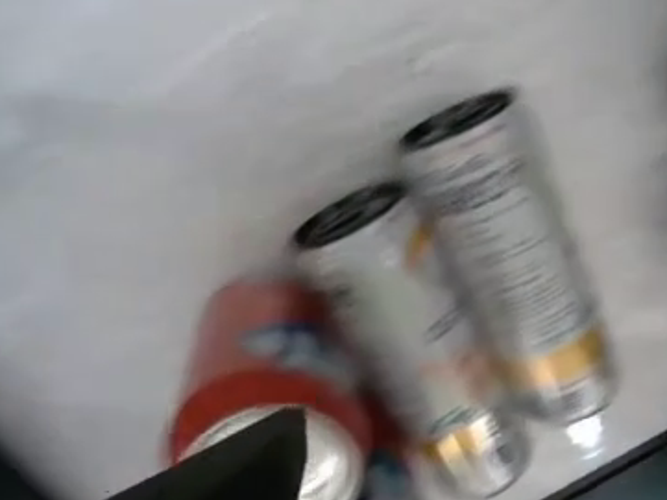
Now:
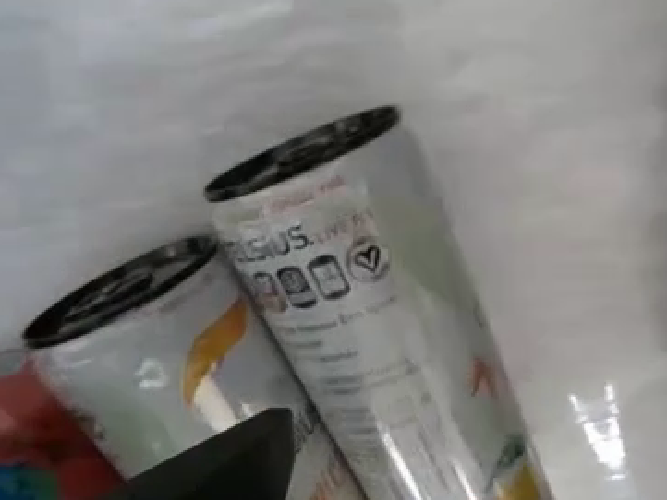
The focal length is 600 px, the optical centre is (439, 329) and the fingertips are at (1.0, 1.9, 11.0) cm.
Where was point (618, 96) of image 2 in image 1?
[624, 76]
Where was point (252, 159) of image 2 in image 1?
[413, 130]
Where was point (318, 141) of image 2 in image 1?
[464, 111]
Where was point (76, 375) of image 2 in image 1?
[345, 261]
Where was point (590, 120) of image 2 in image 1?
[608, 92]
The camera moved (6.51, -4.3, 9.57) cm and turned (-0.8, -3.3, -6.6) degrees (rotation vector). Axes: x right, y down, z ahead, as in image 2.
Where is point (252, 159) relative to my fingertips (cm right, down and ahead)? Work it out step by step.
In image 1: (413, 130)
Lens distortion: small
With the camera's turn undone = (413, 130) rotated by (0.8, 3.3, 6.6) degrees = (471, 121)
Shift in x = 471 − 252 = 219 px
Pixels from centre = 471 − 439 = 32 px
Depth = (focal length × move right − pixels from centre × move ahead) / shift = (600 × 6.51 − 32 × 9.57) / 219 = (3906 − 306.24) / 219 = 3599.76 / 219 = 16.4 cm
Right of the camera = (x − centre x) × depth / focal length = (252 − 439) × 16.4 / 600 = -5.1 cm
Down from the camera = (y − centre y) × depth / focal length = (159 − 329) × 16.4 / 600 = -4.6 cm
From the fingertips = (right, down, depth) − fingertips = (-5.1, -4.6, 16.4) − (1.0, 1.9, 11.0) = (-6.1, -6.5, 5.4) cm
Between the fingers? no
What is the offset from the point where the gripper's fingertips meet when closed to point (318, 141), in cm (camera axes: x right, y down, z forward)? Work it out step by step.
In image 1: (464, 111)
Lens distortion: small
With the camera's turn undone = (464, 111) rotated by (0.8, 3.3, 6.6) degrees = (525, 107)
Shift in x = 525 − 318 = 207 px
Pixels from centre = 525 − 439 = 86 px
Depth = (focal length × move right − pixels from centre × move ahead) / shift = (600 × 6.51 − 86 × 9.57) / 207 = (3906 − 823.02) / 207 = 3082.98 / 207 = 14.9 cm
Right of the camera = (x − centre x) × depth / focal length = (318 − 439) × 14.9 / 600 = -3.0 cm
Down from the camera = (y − centre y) × depth / focal length = (141 − 329) × 14.9 / 600 = -4.7 cm
From the fingertips = (right, down, depth) − fingertips = (-3.0, -4.7, 14.9) − (1.0, 1.9, 11.0) = (-4.0, -6.6, 3.9) cm
Between the fingers? no
